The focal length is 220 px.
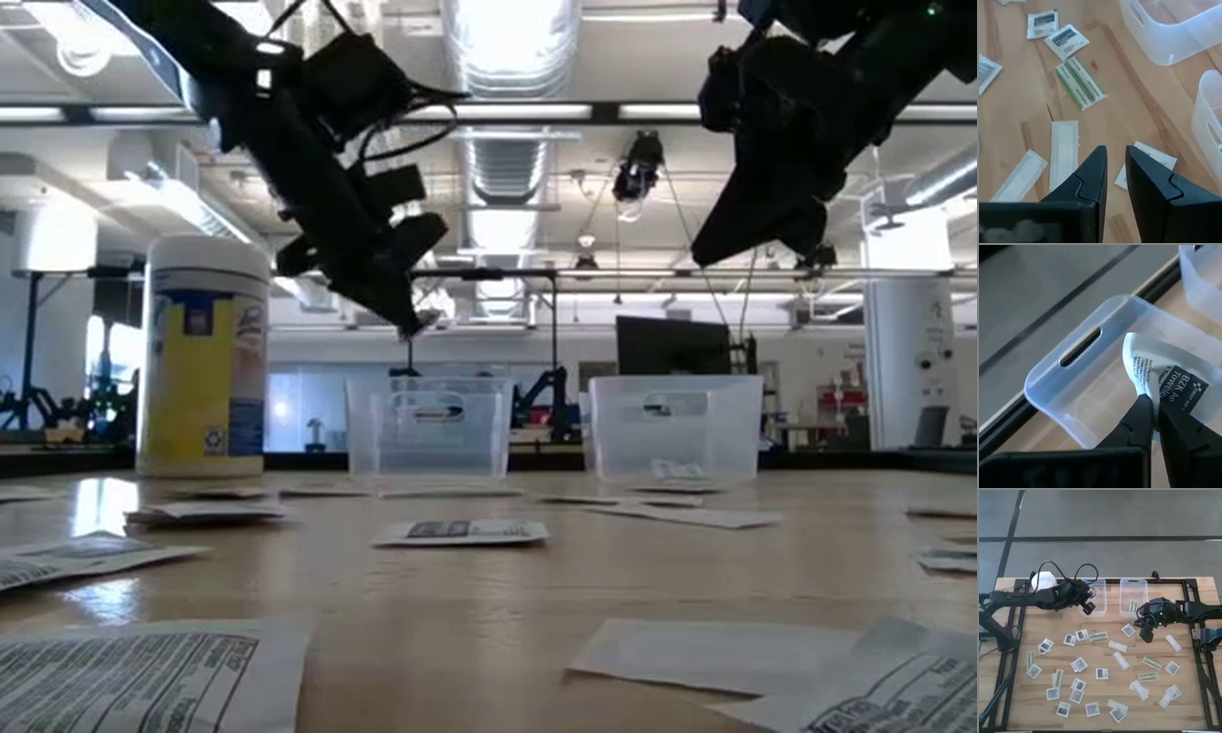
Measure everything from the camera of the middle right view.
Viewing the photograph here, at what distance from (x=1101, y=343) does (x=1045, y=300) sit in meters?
1.63

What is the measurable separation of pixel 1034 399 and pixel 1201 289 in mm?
215

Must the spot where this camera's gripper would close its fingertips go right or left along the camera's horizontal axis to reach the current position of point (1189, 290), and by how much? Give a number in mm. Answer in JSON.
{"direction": "right", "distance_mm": 83}

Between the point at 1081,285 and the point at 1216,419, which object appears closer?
the point at 1216,419

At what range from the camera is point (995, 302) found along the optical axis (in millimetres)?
1901

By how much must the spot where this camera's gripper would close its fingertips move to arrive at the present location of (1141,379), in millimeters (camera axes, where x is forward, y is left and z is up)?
(1, 8, 14)

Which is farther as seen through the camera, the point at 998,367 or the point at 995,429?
the point at 998,367

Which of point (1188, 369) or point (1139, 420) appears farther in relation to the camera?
point (1188, 369)

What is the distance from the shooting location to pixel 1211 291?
23.0 cm

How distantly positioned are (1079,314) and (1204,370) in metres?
1.55

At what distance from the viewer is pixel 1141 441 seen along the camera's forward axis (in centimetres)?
6.2

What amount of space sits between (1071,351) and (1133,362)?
0.13 m

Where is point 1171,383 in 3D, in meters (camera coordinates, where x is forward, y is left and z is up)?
(0.109, -0.037, -0.009)

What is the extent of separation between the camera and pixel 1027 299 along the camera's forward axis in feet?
5.97

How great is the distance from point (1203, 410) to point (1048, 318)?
5.399 ft

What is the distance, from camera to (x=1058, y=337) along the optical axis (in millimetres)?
1553

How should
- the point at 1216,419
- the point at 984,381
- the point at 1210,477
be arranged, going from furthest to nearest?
the point at 984,381 > the point at 1216,419 > the point at 1210,477

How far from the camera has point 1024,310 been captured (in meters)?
1.76

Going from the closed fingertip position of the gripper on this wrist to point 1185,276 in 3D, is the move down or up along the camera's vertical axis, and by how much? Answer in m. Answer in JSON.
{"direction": "up", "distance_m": 0.129}

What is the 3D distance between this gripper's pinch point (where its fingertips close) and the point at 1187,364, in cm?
2.7

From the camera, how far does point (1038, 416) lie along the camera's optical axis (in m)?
0.28

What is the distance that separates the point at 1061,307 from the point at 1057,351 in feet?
5.05

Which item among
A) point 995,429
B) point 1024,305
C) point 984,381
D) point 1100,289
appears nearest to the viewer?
point 995,429

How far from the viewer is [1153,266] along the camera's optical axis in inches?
64.16

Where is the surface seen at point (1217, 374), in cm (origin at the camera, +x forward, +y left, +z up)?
(10.9, -6.3, -0.5)

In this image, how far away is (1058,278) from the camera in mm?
1848

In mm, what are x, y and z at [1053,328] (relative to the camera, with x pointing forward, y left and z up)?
(1602, 318, 261)
